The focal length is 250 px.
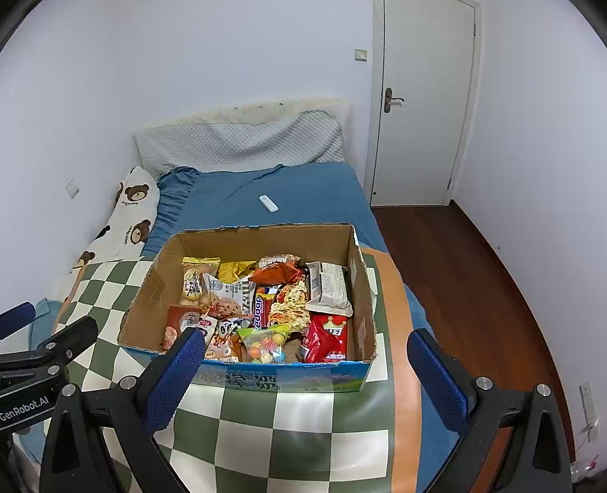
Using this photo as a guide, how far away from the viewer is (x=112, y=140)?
1101 mm

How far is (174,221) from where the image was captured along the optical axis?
119.3 cm

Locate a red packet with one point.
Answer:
(325, 337)

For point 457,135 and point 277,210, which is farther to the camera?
point 457,135

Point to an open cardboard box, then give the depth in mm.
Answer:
(146, 295), 328 mm

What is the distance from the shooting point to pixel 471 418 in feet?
0.155

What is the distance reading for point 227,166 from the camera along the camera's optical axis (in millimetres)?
1539

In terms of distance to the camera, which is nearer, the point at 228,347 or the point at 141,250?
the point at 228,347

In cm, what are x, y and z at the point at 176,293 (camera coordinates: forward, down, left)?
(40.6, 8.4, 23.2)

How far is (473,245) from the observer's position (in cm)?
160.0

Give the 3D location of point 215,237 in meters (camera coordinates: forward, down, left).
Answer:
(0.422, -0.016, 0.155)

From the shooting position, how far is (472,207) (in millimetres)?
1659

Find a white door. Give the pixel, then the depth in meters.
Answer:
(422, 99), 1.356 meters

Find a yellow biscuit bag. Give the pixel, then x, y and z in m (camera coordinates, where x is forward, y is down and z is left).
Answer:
(195, 281), at (0.394, 0.059, 0.185)

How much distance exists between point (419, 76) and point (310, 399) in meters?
1.825

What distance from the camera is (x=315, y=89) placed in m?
1.328

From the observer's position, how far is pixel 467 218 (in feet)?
5.752

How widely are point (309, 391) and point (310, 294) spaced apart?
6.17 inches

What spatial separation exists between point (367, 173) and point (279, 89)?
2.884 ft

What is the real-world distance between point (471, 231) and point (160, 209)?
226.0 centimetres

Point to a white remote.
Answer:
[269, 203]

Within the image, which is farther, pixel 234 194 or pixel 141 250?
pixel 234 194
